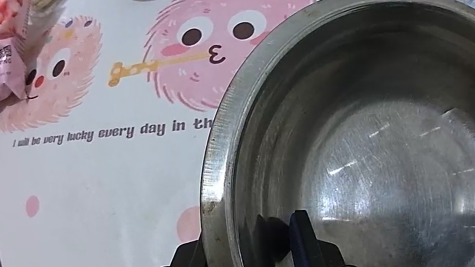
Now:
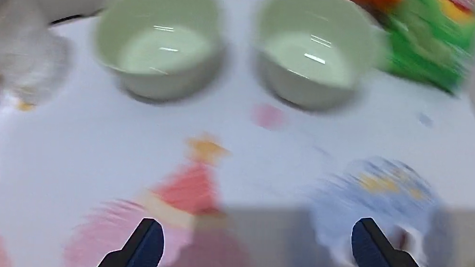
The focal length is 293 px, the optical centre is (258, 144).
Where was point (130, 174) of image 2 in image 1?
out of view
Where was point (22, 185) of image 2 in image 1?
out of view
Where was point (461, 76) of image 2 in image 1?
out of view
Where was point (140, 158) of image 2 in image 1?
out of view
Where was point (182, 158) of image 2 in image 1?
out of view
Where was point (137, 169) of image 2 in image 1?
out of view
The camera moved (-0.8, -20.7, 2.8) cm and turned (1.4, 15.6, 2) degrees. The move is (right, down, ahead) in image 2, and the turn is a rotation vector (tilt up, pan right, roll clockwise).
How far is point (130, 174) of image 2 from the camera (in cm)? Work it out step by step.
Same point in image 1: out of view, so can't triangulate
Depth by eye ≈ 22.7 cm
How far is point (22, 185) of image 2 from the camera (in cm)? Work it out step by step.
Same point in image 1: out of view, so can't triangulate
Depth by eye ≈ 20.7 cm
